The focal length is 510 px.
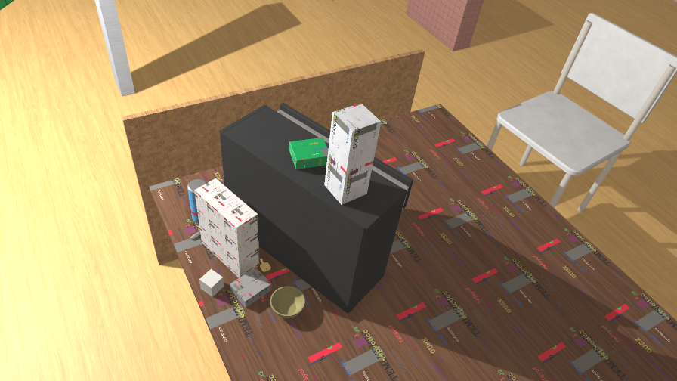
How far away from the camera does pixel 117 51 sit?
2.633 metres

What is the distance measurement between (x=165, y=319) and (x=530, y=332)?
1.285 m

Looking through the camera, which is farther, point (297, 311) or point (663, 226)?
point (663, 226)

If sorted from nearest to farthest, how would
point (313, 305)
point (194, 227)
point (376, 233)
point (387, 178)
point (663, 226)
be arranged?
point (376, 233)
point (387, 178)
point (313, 305)
point (194, 227)
point (663, 226)

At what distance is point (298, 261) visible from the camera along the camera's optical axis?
1.339 m

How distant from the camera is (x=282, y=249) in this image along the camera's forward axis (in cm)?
136.0

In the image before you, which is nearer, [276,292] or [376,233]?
[376,233]

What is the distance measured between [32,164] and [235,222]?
1680mm

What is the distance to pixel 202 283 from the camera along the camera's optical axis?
1300mm

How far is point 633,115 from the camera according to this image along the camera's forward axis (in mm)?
2155

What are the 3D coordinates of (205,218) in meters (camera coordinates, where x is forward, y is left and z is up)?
(1.323, 0.344, -0.073)

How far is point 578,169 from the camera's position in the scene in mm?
2038

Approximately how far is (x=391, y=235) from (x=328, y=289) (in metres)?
0.218

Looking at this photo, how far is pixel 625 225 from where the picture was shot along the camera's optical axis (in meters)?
2.499

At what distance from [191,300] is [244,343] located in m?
0.821

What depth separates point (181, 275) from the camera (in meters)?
2.052

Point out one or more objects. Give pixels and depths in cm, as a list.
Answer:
- box [250, 287]: 130.9 cm
- bowl [287, 302]: 131.9 cm
- block [211, 283]: 129.3 cm

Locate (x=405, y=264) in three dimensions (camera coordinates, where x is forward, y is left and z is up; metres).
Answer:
(1.445, -0.188, -0.209)
